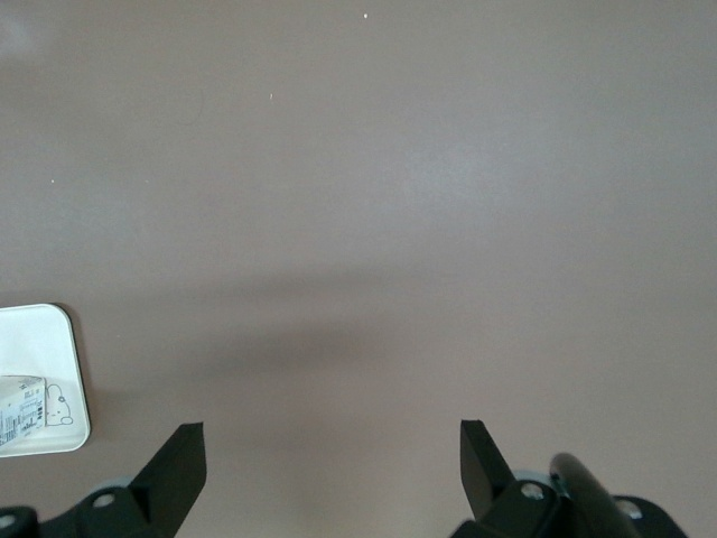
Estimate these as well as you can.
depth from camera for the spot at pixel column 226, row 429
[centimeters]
About 62.8 cm.
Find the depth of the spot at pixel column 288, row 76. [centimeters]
About 56.1 cm.
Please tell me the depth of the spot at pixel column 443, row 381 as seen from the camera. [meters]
About 0.602 m.
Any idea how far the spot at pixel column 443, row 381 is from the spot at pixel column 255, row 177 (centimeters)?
About 37.8 cm.
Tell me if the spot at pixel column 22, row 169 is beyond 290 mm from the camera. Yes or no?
Yes.
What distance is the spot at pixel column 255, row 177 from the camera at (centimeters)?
About 58.0 cm.
